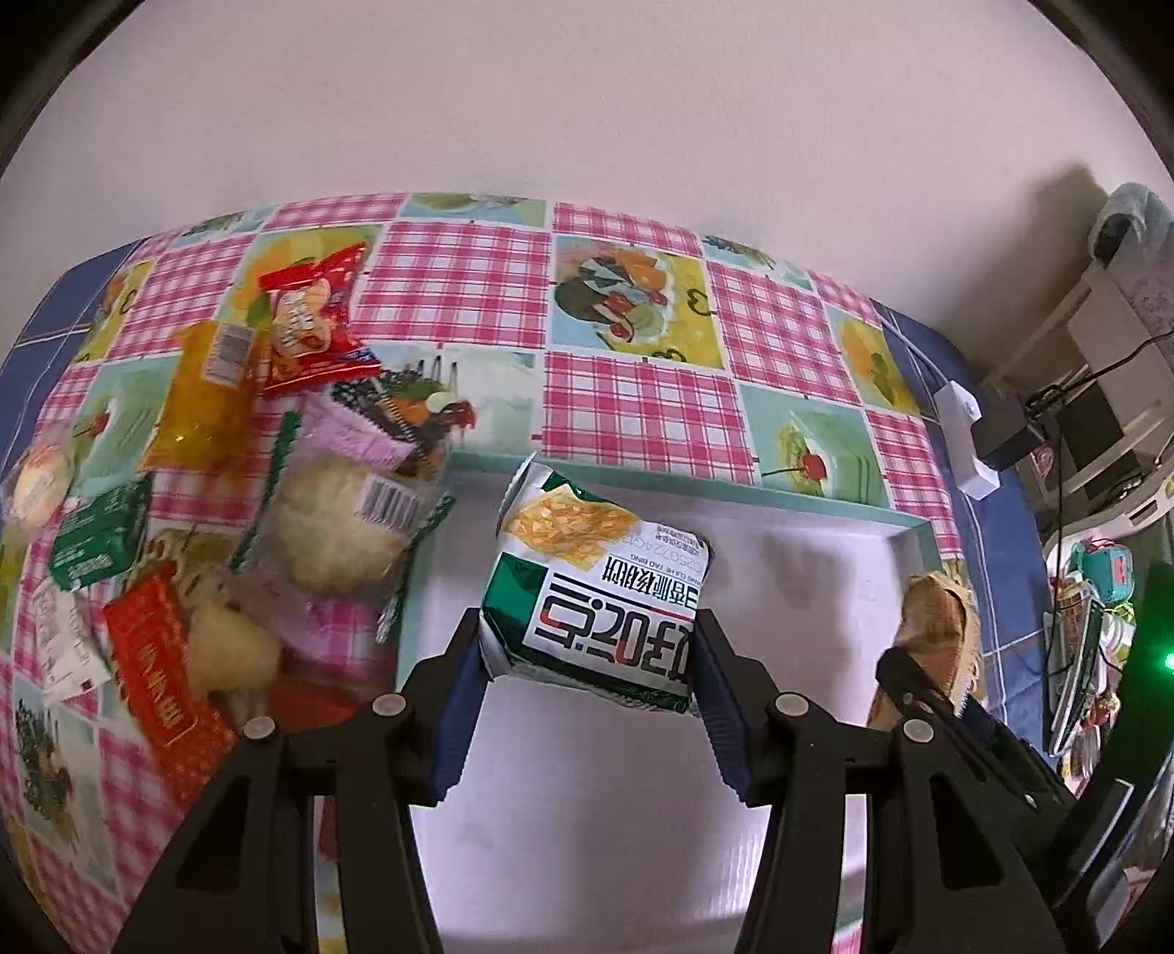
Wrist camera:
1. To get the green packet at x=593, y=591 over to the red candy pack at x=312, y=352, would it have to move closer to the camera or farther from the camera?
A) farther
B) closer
A
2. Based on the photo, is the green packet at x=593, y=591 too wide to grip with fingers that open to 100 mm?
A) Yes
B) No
B
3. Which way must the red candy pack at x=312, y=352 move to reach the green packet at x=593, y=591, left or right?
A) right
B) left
A
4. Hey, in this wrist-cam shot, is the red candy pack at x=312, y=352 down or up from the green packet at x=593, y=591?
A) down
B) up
B
